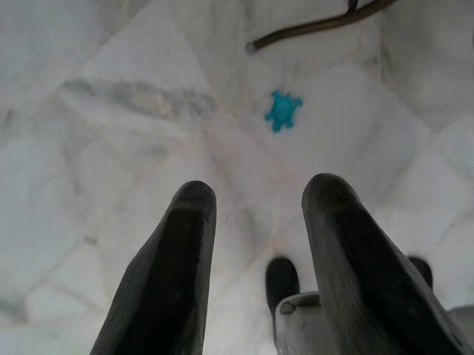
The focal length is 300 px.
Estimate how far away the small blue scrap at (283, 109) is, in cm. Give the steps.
Real size ≈ 9.5 cm
Opposite edges: (276, 132), (288, 93)
Size in pixels = sqrt((288 - 276)^2 + (132 - 93)^2) = 41 px
Distance = focal length * real size / size in pixels = 300 * 9.5 / 41 = 69.5 cm
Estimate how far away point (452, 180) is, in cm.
64.8
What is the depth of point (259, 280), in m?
0.65
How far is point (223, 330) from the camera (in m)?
0.64
